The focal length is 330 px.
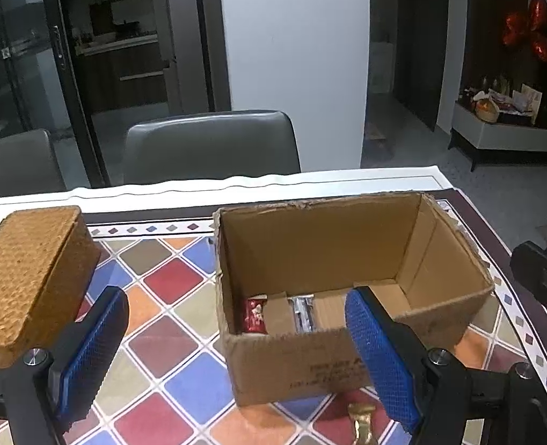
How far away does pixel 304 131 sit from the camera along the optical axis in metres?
1.416

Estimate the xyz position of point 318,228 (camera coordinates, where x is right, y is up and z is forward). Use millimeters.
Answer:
(48, -6, 348)

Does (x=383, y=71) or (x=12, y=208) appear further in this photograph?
(x=383, y=71)

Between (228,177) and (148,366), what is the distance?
0.433 metres

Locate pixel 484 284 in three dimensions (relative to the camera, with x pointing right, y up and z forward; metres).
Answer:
(0.188, -0.056, 0.247)

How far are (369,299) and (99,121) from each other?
3.400m

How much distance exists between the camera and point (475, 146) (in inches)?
78.02

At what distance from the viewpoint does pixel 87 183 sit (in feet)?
5.243

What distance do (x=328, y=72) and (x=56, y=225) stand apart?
1192mm

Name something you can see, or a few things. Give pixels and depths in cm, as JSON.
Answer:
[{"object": "gold-wrapped candy", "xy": [363, 427], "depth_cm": 27.6}, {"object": "open cardboard box", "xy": [348, 262], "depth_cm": 39.1}, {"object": "silver bar", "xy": [304, 313], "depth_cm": 38.3}, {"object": "red snack packet", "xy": [255, 314], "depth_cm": 37.4}]

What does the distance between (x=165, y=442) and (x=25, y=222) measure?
37.6 centimetres

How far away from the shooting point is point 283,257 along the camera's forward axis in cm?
36.8

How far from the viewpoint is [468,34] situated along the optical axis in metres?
1.788

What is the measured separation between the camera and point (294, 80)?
126.7 centimetres

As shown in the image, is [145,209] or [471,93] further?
[471,93]

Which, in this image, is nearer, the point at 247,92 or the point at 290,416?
the point at 290,416

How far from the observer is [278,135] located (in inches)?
26.28

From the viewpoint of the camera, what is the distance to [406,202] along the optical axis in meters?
0.344
